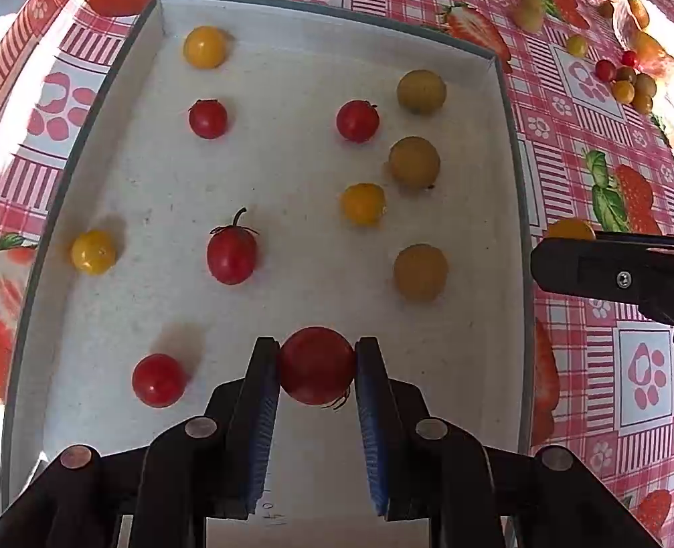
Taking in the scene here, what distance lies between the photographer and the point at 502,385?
0.176 m

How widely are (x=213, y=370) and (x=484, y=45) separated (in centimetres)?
28.5

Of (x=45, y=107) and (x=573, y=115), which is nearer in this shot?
(x=45, y=107)

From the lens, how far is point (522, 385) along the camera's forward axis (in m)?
0.162

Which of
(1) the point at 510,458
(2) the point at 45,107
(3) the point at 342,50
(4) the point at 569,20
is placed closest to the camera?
(1) the point at 510,458

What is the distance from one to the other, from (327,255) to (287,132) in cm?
6.9

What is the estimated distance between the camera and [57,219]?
5.61 inches

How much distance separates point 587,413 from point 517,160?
0.488 feet

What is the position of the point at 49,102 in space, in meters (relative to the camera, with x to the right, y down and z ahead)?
(-0.159, -0.092, 0.174)

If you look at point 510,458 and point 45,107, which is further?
point 45,107

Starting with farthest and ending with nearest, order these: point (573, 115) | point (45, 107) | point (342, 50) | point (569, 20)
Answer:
point (569, 20) > point (573, 115) > point (342, 50) > point (45, 107)

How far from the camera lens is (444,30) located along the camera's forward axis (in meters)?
0.260

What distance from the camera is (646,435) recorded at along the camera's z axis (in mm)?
202

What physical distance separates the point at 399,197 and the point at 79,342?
6.67 inches

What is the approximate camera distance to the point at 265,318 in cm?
17.6

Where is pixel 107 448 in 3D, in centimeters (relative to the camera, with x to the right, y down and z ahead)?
(-9.7, 7.8, 14.7)

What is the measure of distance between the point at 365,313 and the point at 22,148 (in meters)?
0.196

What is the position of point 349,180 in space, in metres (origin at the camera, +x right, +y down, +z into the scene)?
(0.007, -0.047, 0.203)

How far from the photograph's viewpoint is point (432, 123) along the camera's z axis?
0.225 m

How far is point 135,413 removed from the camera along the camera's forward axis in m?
0.154

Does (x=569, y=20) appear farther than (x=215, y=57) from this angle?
Yes

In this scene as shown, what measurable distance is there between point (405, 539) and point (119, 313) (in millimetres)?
165

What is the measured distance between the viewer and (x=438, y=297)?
195 millimetres
